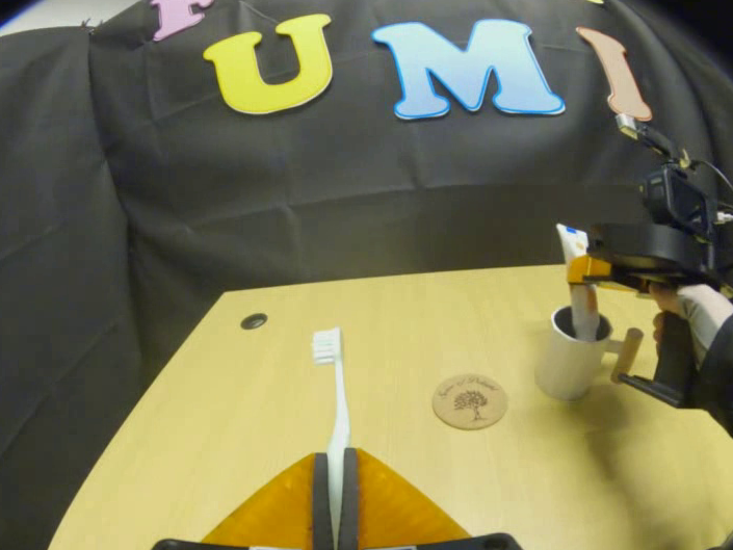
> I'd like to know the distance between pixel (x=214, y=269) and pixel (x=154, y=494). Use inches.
Approx. 28.1 inches.
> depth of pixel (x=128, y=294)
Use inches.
Approx. 33.0 inches.
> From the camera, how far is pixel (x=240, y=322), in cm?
Approx. 70.4 centimetres.
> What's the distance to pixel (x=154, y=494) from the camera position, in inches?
Approx. 10.9 inches.
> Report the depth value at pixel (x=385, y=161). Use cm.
Approx. 75.8 centimetres.
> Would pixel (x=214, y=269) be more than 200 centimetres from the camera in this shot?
No.
